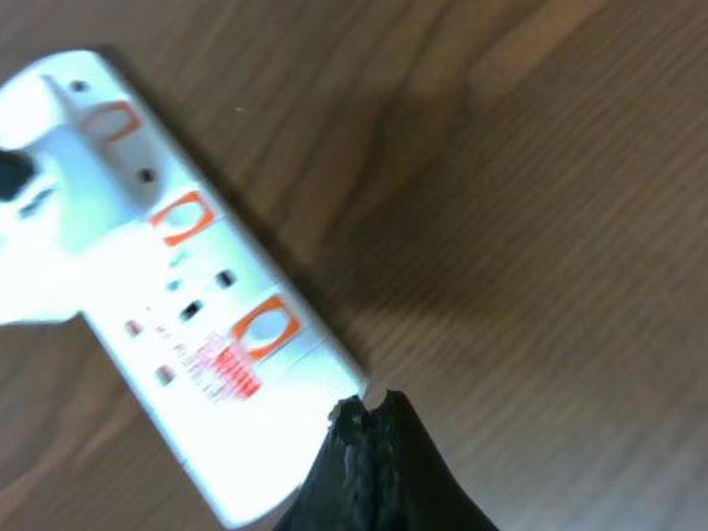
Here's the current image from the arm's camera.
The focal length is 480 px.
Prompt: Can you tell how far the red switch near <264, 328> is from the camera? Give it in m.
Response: It's roughly 0.166 m from the lens.

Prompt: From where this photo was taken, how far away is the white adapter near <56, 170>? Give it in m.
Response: It's 0.152 m away.

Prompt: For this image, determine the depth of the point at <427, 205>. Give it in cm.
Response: Roughly 18.1 cm.

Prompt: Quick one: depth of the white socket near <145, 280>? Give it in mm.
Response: Its depth is about 175 mm.

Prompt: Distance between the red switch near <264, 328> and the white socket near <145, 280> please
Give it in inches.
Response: My estimate is 1.9 in.

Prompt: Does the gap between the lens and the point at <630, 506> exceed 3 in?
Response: Yes

